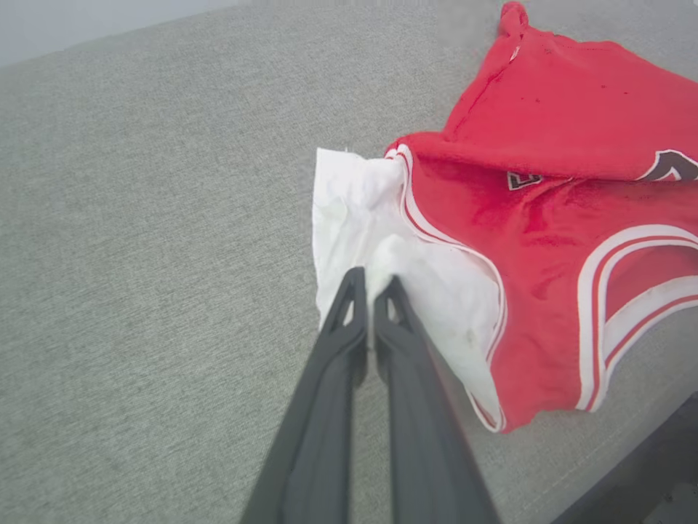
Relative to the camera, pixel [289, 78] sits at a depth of 11.4 inches.
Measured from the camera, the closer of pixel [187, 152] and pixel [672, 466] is pixel [187, 152].
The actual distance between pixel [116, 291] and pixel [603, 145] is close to 13.1 inches.
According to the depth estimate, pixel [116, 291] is 8.1 inches from the camera.
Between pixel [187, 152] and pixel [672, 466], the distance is 21.1 inches.
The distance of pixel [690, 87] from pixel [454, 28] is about 8.9 inches.
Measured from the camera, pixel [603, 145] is 9.4 inches away.
